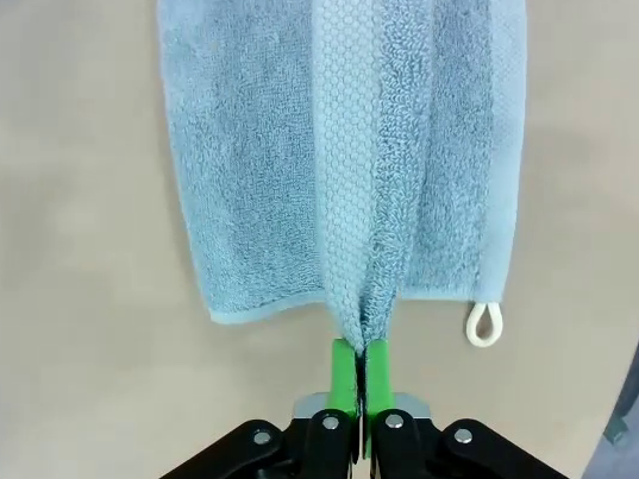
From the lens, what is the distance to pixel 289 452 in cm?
9.7

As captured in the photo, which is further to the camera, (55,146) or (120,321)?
(120,321)

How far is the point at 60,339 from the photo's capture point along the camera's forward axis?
0.24m

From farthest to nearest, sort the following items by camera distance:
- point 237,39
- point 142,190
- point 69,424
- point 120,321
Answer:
1. point 69,424
2. point 120,321
3. point 142,190
4. point 237,39

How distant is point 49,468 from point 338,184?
0.36 metres

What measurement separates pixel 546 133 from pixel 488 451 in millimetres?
174

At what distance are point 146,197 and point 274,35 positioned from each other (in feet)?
0.33

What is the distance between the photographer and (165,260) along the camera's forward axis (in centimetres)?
22.1

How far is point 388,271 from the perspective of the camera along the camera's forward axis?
0.13 m

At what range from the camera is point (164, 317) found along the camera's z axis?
0.764ft

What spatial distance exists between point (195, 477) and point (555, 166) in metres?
0.22

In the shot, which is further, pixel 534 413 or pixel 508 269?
pixel 534 413

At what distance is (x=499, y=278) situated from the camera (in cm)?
22.4

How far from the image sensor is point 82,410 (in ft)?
0.85

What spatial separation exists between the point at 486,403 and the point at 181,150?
24.2 centimetres

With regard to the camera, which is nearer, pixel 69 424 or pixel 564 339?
pixel 564 339

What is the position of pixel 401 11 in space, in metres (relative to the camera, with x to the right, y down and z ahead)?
(0.024, -0.070, 0.118)

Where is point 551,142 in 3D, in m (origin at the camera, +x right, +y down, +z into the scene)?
(0.121, -0.053, 0.201)

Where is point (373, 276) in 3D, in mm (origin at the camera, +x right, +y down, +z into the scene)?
(17, 11, 134)

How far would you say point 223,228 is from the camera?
0.666 feet

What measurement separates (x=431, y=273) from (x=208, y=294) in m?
0.12

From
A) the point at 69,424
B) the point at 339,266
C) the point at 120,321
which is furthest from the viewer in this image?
the point at 69,424

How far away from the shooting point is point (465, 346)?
244 mm
